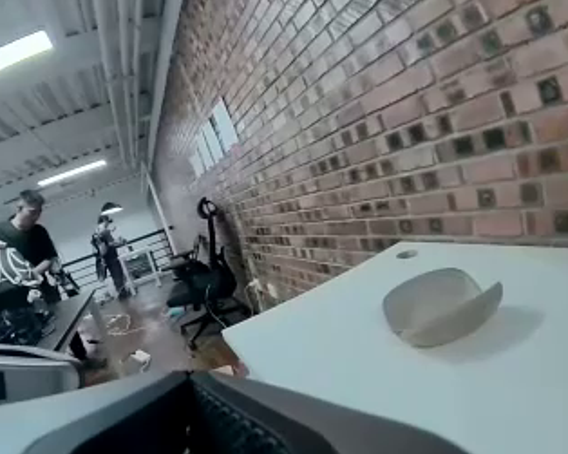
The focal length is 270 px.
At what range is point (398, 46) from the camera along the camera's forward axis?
634mm

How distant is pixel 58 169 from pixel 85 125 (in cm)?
91.7

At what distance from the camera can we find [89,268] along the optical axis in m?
3.222

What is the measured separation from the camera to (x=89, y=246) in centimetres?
324.3

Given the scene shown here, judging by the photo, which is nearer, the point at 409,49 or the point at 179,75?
the point at 409,49

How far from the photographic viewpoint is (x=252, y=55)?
1.111 metres

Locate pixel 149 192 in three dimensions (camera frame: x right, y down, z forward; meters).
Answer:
(-1.954, -0.537, 3.690)

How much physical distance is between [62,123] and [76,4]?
1.977 metres

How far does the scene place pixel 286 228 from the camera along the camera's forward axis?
4.700 feet

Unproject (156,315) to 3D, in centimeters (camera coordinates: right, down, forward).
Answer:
(-144.7, 105.8, 285.8)

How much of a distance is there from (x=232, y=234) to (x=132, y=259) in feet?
7.021

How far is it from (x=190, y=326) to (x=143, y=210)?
83.95 inches

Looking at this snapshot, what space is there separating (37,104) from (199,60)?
7.676 feet

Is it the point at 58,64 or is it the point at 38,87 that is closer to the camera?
the point at 58,64

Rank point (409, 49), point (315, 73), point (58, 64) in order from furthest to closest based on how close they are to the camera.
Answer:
point (58, 64) > point (315, 73) > point (409, 49)

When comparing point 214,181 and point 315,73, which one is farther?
point 214,181

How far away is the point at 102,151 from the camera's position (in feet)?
11.248

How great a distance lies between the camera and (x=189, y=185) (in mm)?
2938

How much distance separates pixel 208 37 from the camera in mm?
1339

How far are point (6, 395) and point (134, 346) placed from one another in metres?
2.652

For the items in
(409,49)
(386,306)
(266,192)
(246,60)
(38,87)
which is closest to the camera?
(386,306)

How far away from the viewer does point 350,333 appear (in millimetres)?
467

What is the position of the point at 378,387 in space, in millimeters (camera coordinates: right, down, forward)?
(129, 197, 326)
